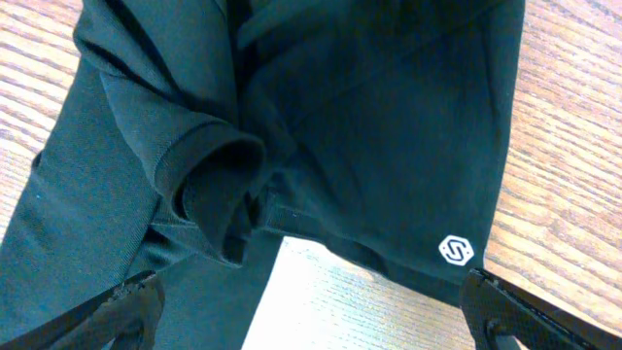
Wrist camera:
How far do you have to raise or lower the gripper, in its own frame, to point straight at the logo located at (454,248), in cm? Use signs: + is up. -5.0
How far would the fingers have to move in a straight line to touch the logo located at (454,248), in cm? 12.7
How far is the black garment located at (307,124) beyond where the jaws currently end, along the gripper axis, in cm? 10.2
